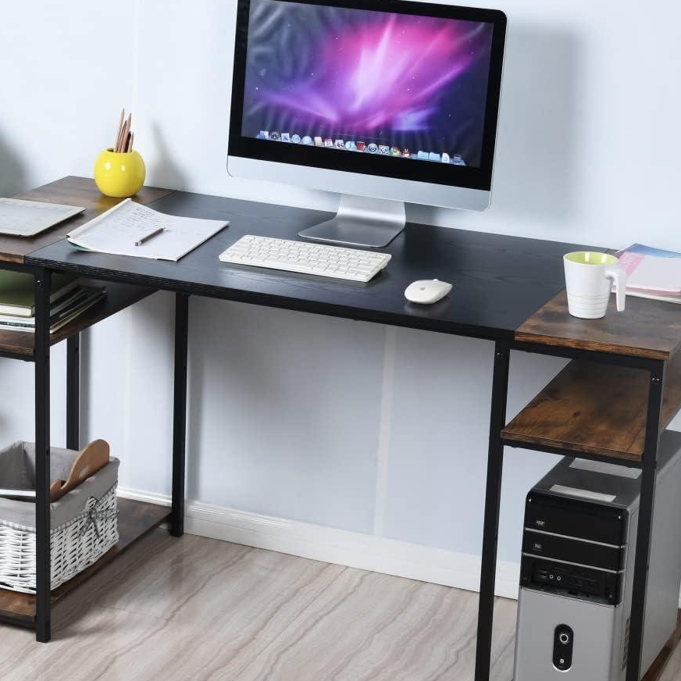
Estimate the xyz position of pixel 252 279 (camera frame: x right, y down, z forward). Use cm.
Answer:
(-15, -10, 267)

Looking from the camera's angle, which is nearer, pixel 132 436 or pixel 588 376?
pixel 588 376

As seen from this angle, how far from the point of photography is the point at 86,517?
122 inches

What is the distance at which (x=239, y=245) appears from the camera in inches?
110

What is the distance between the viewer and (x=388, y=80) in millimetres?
2891

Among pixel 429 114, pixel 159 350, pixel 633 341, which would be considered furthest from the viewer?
pixel 159 350

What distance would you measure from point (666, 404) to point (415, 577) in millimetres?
878

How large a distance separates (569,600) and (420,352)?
2.46ft

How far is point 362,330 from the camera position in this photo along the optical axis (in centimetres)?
321

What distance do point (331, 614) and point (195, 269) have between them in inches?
32.7

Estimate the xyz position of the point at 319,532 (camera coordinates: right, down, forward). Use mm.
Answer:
(-46, 410, 3344)

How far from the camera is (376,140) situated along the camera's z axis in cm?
292

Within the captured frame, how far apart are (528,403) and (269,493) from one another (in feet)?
2.18

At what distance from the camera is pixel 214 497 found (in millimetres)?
3427

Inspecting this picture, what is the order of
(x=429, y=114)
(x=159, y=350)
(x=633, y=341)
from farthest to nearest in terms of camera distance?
(x=159, y=350) → (x=429, y=114) → (x=633, y=341)

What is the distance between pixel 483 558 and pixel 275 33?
1068mm

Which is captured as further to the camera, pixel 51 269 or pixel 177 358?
pixel 177 358

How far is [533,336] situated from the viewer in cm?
244

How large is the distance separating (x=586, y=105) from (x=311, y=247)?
60cm

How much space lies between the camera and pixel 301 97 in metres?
2.96

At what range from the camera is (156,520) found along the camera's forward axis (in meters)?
3.39

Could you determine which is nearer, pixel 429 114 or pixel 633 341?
pixel 633 341

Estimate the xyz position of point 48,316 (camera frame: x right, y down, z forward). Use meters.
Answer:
(-0.52, -0.04, 2.79)
